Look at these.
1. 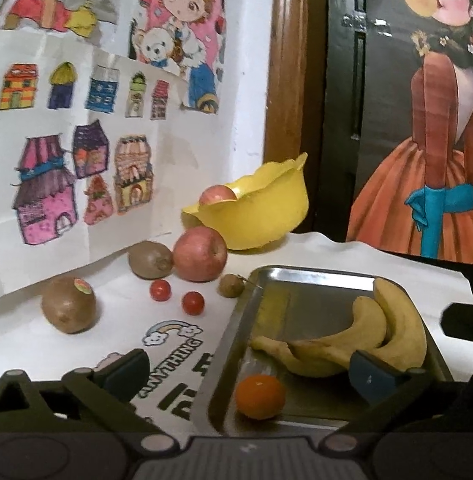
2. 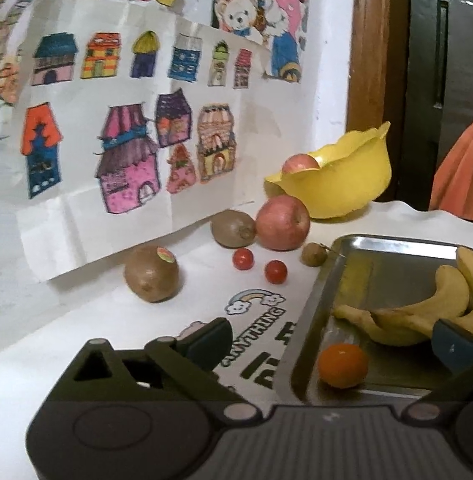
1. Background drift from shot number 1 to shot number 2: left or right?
right
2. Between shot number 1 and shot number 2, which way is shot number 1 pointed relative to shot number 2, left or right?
right
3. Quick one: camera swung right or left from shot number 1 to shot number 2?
left
